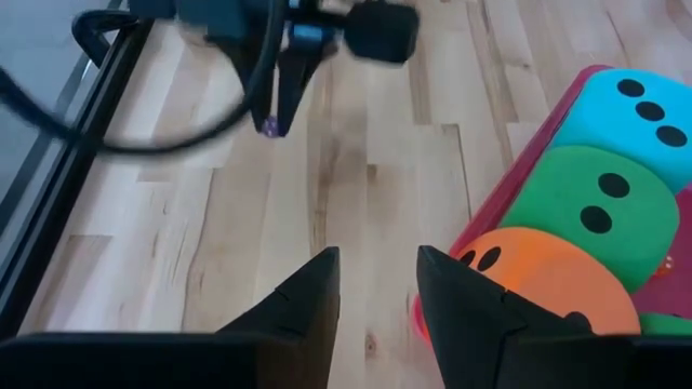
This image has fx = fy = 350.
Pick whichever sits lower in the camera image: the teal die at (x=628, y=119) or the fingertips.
The fingertips
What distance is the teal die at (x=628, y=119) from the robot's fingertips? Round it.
About 21 centimetres
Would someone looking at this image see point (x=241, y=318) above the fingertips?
No
